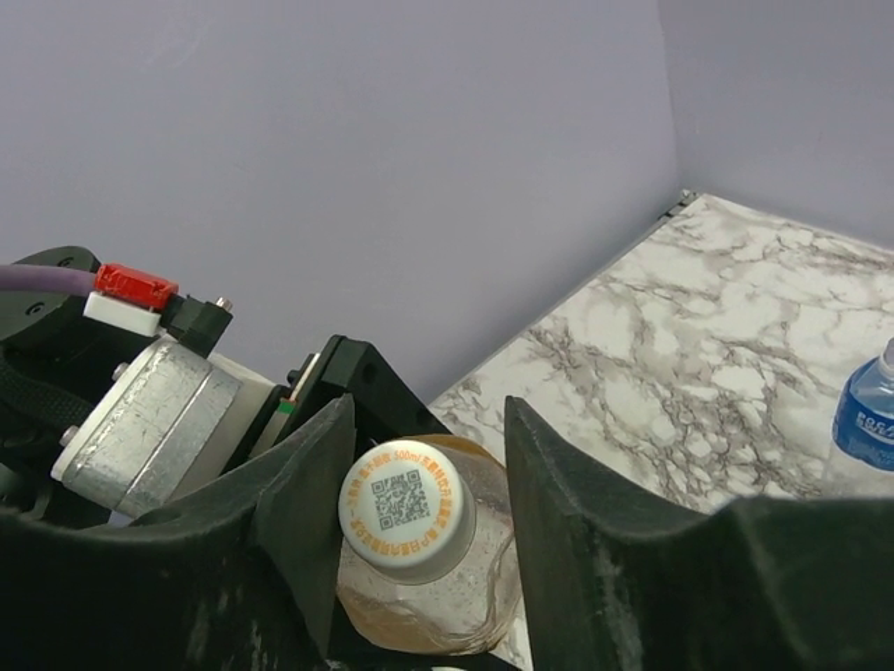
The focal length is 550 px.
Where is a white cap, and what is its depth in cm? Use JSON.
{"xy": [405, 499], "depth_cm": 11.8}
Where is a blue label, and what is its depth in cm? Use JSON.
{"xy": [861, 432], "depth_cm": 40.1}
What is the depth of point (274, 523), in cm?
8.3
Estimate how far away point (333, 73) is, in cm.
53.8
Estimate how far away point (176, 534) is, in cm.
6.3
